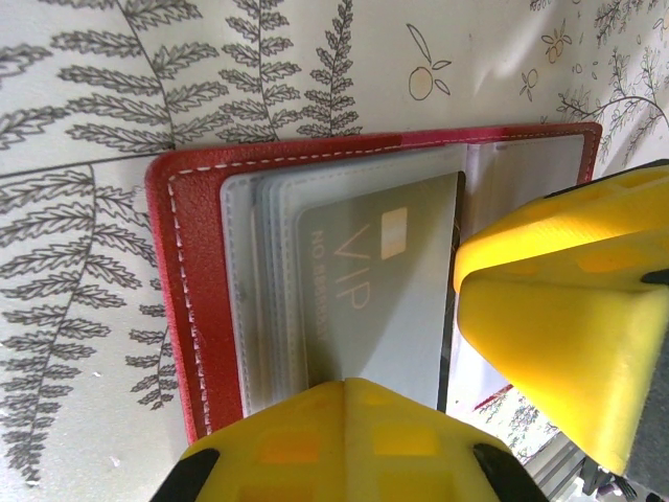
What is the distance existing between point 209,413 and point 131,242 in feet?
0.13

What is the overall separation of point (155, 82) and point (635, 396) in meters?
0.09

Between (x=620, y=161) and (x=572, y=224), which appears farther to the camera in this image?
(x=620, y=161)

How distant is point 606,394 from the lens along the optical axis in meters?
0.07

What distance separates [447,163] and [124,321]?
85 millimetres

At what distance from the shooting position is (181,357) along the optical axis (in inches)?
3.06

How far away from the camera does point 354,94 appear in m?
0.09

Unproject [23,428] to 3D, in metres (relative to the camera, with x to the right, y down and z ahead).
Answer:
(-0.053, 0.030, 0.068)

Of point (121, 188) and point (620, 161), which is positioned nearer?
point (121, 188)

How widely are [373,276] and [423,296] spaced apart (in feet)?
0.08

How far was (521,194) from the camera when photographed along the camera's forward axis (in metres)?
0.14

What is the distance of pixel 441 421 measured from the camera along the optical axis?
7.0 cm

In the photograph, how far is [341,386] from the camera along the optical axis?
86 mm

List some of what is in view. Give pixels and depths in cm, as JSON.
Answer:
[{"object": "card holder", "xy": [171, 272], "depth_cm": 7.2}, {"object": "grey VIP card", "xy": [366, 293], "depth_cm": 10.1}]

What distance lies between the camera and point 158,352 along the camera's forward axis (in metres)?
0.08

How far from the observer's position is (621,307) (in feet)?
0.21

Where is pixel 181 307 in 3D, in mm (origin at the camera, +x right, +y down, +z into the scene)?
(-29, 10, 75)
